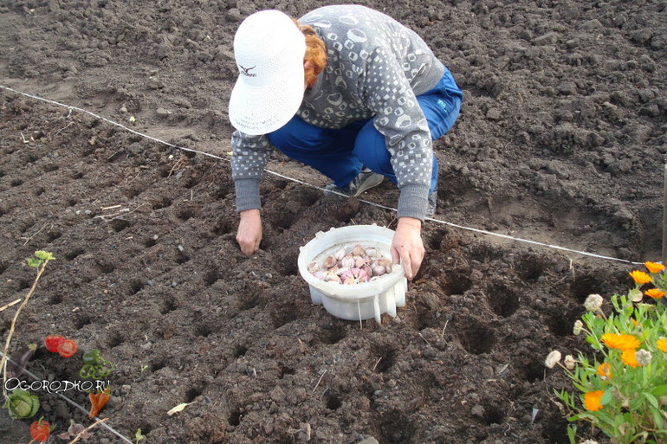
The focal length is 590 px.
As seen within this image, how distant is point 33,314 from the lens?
2641mm

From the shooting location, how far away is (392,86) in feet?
7.17

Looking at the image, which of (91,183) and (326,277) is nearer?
(326,277)

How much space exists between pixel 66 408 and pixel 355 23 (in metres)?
1.84

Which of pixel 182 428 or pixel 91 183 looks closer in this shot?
pixel 182 428

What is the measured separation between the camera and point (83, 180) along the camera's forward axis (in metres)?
3.48

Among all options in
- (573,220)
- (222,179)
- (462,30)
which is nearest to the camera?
(573,220)

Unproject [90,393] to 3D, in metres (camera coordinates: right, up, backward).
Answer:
(-0.91, -0.65, -2.20)

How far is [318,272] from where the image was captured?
2.38 m

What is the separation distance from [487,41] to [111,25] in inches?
128

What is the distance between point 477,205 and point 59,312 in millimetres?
2071

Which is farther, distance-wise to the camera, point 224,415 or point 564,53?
point 564,53

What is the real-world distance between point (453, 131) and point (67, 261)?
87.3 inches

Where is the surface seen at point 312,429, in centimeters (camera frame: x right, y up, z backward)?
(-7, -72, -204)

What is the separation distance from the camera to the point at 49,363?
2414 millimetres

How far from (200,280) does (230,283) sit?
16 cm

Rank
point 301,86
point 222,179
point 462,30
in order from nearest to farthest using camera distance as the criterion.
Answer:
point 301,86 → point 222,179 → point 462,30

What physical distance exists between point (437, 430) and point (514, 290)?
73 cm

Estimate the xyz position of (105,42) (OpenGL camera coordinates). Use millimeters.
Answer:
(-1933, 1518, -4961)

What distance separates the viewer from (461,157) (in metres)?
3.29

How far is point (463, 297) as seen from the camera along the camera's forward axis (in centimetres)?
242

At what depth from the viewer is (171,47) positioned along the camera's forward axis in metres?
4.76

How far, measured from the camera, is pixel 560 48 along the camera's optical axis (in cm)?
389
